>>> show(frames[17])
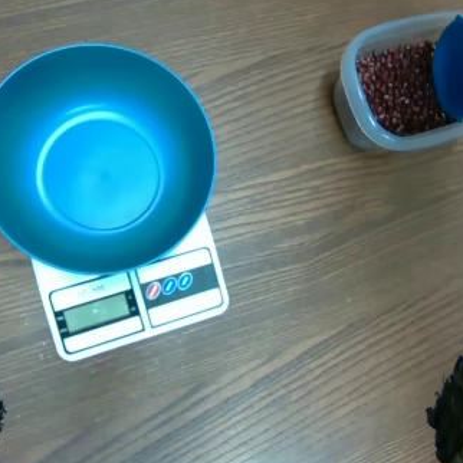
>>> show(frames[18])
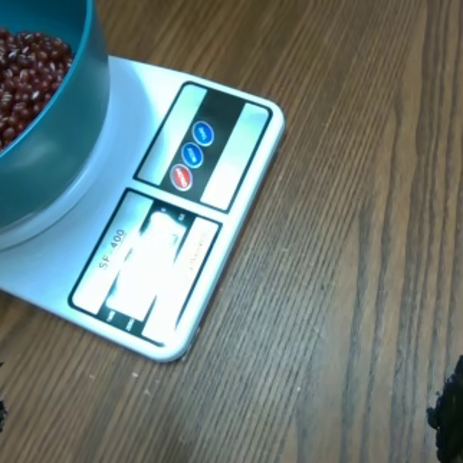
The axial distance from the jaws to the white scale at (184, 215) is 14.9 cm.
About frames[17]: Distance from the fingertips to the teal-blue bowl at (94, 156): 33.4 cm.
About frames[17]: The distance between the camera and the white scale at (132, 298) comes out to 40.2 cm.
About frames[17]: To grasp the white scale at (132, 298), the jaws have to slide left.
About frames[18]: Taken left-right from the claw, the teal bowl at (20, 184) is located 8.3 cm left.
